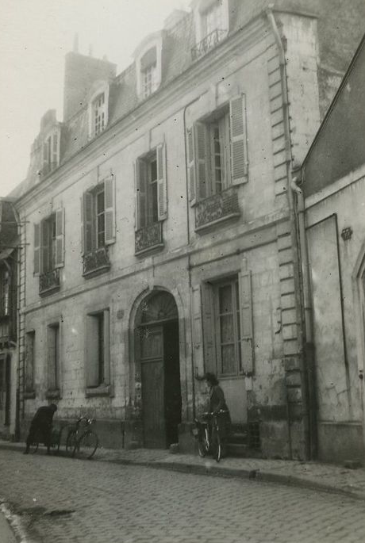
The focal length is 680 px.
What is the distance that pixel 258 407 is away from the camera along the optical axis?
11.3 m

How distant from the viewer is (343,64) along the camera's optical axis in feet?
40.1

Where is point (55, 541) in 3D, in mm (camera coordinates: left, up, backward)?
(1092, -2329, -5901)

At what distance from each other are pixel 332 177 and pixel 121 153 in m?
7.26

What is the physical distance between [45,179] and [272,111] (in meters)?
9.87

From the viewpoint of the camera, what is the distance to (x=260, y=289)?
11.6 m

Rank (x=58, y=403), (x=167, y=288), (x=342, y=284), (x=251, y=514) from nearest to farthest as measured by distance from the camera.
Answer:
(x=251, y=514) → (x=342, y=284) → (x=167, y=288) → (x=58, y=403)

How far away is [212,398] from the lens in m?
11.5

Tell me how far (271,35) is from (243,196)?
9.20ft

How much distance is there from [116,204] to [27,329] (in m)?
6.58

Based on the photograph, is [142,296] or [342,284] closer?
[342,284]

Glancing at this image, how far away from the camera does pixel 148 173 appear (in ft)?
51.3

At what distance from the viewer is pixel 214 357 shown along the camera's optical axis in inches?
500

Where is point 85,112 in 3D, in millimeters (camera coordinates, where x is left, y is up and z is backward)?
(2707, 4420, -19020)

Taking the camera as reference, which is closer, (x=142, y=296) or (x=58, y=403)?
(x=142, y=296)

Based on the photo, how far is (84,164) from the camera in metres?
18.0

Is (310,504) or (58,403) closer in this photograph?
(310,504)

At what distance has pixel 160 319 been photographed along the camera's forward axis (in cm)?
1467

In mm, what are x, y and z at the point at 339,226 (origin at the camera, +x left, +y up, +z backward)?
(-2283, 659, -9955)

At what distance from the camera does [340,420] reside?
9811mm

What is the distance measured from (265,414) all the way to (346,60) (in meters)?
6.42

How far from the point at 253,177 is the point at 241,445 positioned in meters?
4.62

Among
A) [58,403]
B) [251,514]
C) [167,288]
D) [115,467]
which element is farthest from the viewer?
[58,403]
